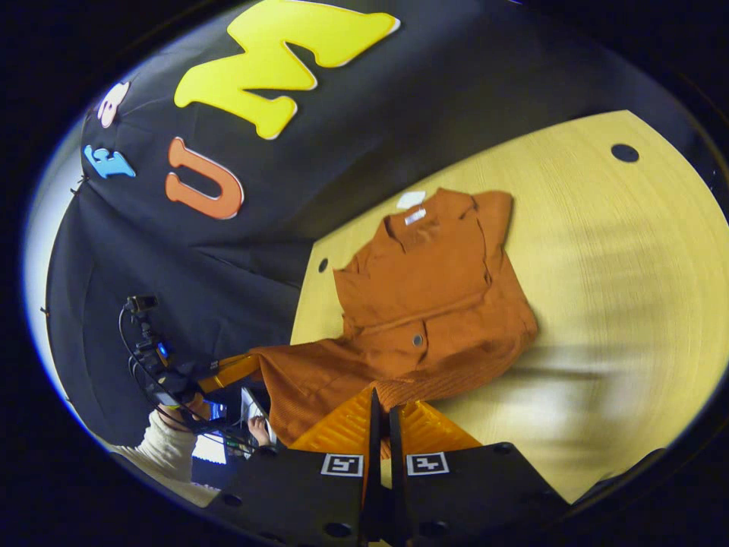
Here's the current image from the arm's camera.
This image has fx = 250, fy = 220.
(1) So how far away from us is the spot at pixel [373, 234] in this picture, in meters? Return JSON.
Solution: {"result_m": 0.664}
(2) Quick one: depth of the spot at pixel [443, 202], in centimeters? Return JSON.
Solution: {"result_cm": 46.3}
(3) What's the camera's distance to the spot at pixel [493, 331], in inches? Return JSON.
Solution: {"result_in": 11.6}
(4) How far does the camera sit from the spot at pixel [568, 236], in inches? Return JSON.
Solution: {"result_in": 9.9}
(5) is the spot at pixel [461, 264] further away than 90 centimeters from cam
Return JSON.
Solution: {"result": false}
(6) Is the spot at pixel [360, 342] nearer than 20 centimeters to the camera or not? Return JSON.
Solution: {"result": false}
